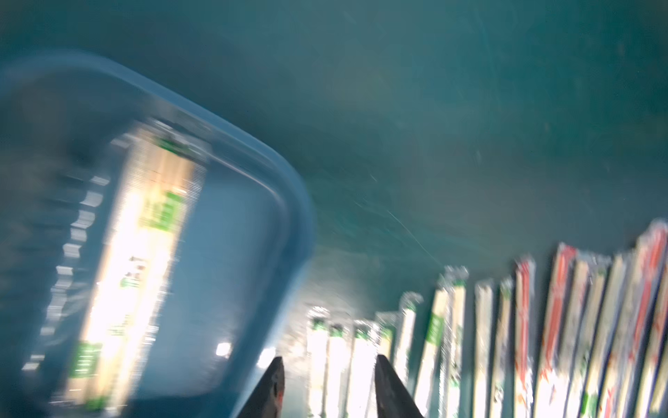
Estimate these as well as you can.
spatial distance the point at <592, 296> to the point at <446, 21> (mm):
301
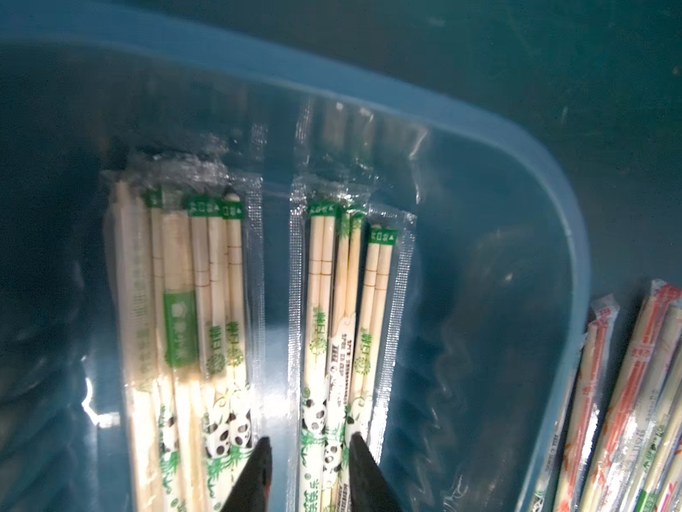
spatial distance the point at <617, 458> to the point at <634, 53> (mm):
251
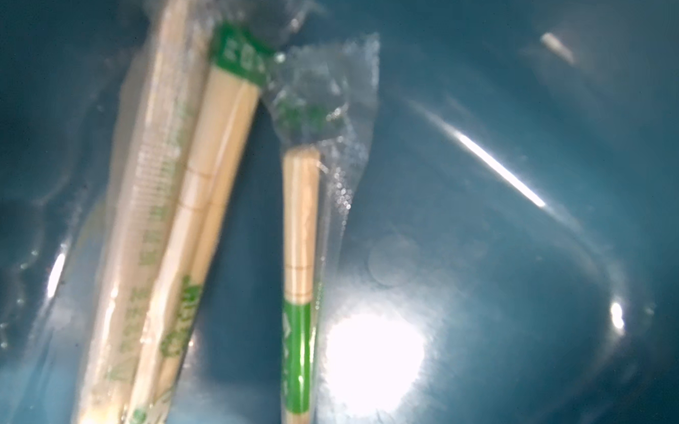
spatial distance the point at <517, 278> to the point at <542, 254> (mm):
7
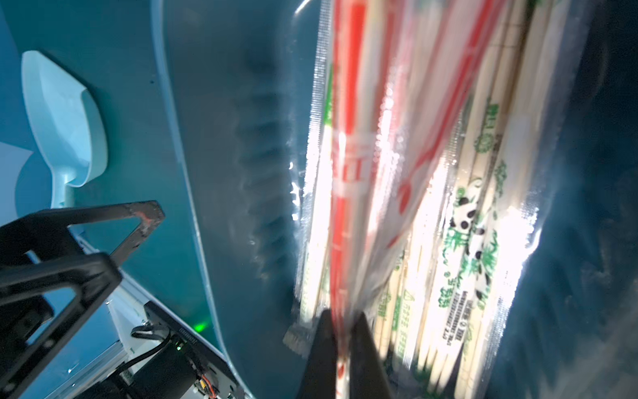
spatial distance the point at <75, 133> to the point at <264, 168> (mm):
320
